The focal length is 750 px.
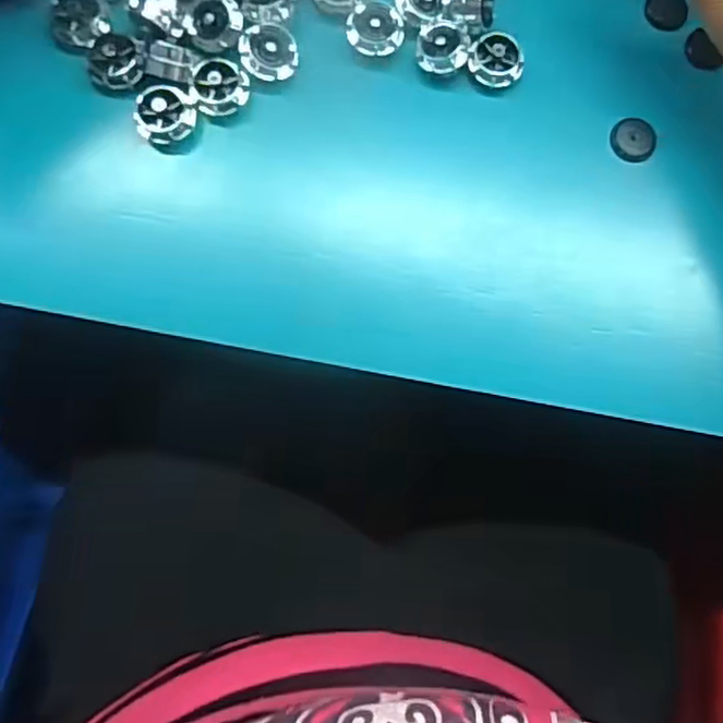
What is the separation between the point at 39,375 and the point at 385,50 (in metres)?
0.31

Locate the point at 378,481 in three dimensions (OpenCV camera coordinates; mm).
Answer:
(18, 84, 570)

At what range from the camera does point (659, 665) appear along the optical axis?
0.50 meters

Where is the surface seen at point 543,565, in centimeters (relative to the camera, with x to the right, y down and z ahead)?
(13.8, 14.6, 55.7)

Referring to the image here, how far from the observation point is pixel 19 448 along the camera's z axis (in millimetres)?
518

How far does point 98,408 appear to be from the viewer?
53.0cm

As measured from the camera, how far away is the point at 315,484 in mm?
570

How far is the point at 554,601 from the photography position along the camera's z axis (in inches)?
21.66

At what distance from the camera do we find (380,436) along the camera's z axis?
1.867 ft

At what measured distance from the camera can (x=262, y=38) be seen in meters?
0.33

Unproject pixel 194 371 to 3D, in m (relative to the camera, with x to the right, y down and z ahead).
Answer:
(-0.111, 0.002, 0.547)

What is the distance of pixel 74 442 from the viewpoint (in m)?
0.53

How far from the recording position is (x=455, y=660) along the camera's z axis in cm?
42.0
